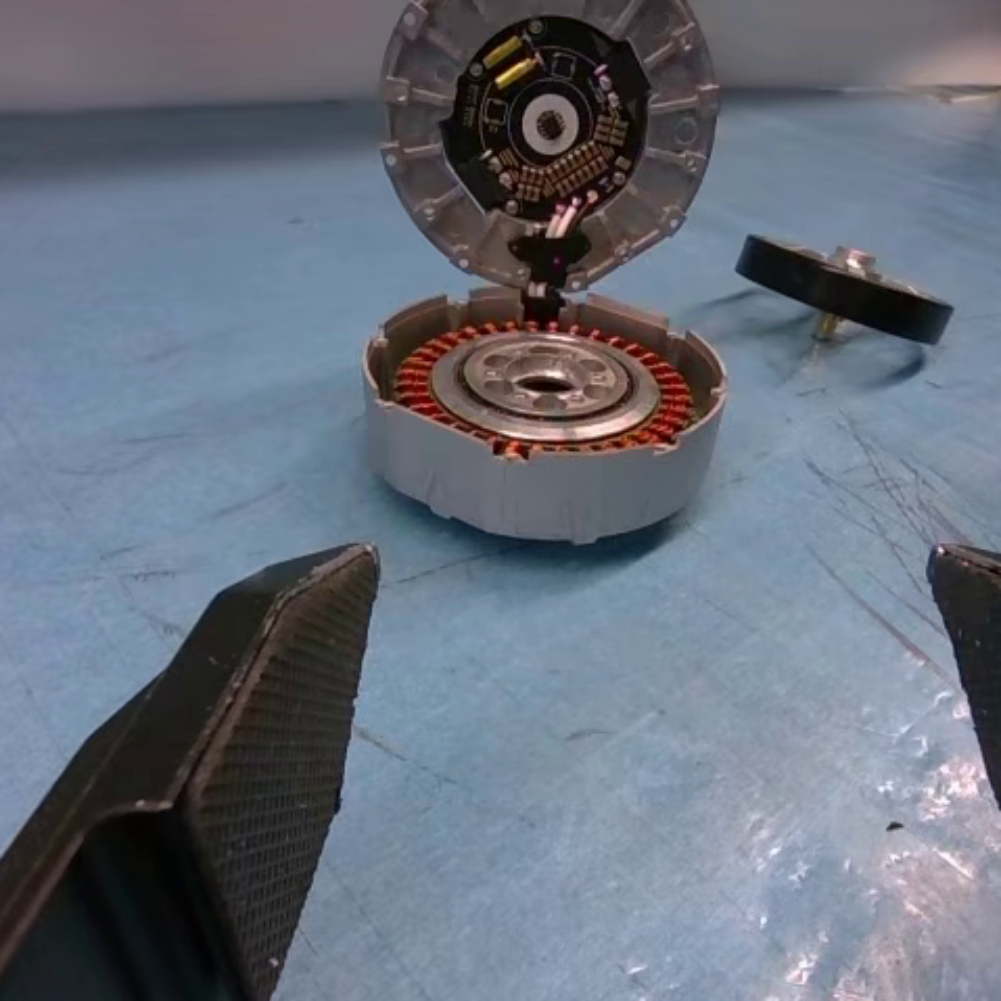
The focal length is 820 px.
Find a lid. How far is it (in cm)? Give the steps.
Pixel: (540, 111)
Endpoints: (383, 144), (711, 144)
Size in pixels = 711 - 383 = 328 px
Physical size ≈ 8.9 cm
Distance from the camera = focal length · physical size / size in pixels = 820 · 8.9 / 328 = 22.2 cm
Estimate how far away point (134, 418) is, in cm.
24.5
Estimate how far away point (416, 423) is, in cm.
18.9
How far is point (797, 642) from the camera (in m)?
0.187
